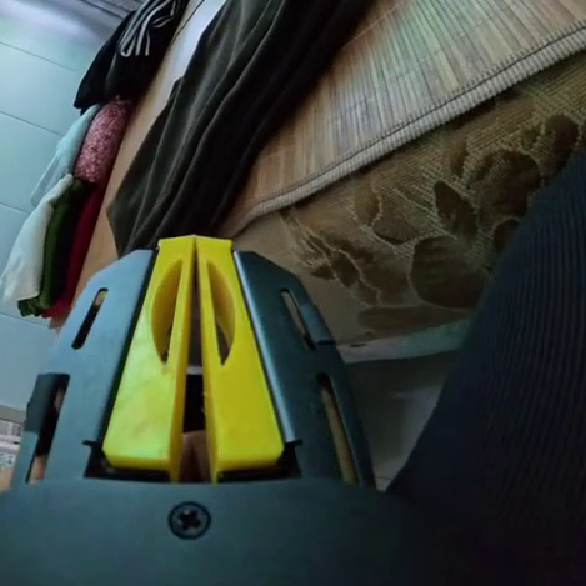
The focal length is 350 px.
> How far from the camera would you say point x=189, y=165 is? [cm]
28.9
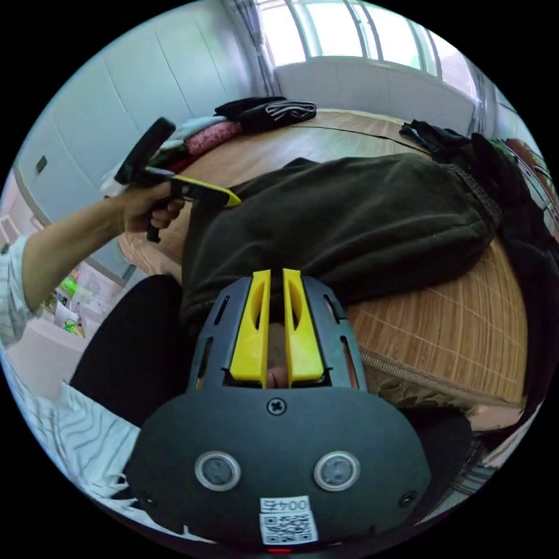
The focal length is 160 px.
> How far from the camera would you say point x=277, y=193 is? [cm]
25.0
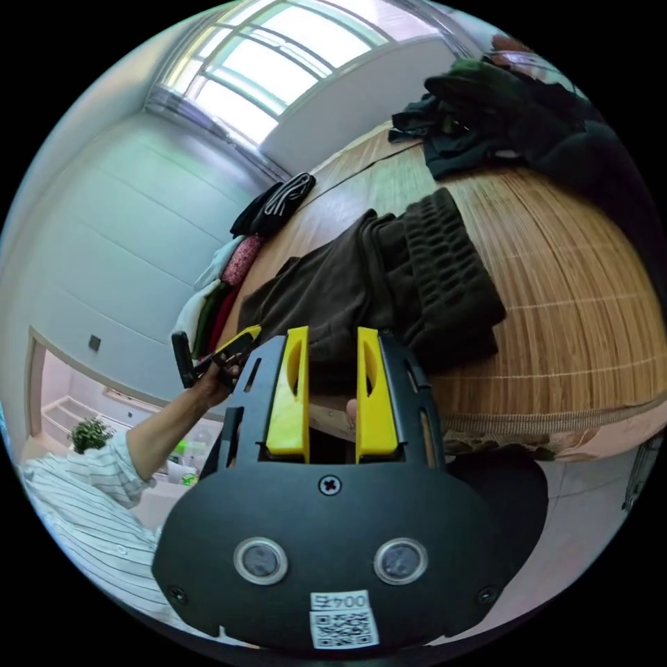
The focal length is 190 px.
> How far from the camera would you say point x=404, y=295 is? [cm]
19.6
